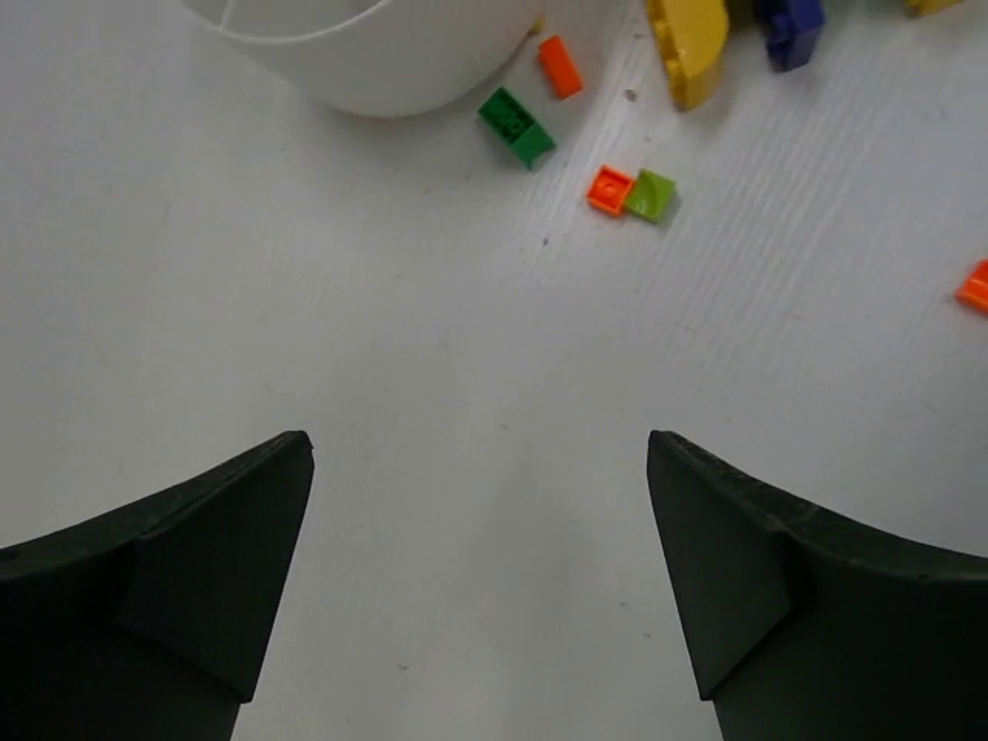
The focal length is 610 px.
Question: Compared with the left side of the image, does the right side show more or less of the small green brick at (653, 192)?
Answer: more

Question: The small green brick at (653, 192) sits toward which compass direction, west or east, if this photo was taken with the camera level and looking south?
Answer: west

